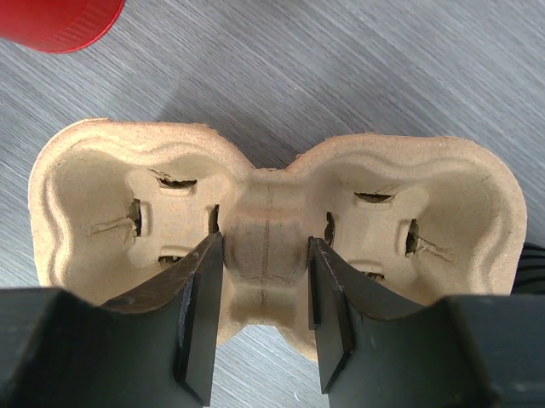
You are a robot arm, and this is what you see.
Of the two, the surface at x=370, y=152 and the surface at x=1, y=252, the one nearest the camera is the surface at x=370, y=152.
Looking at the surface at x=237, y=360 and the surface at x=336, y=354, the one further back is the surface at x=237, y=360.
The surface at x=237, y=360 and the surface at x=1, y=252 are 198 mm apart.
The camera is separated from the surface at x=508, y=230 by 144 mm.
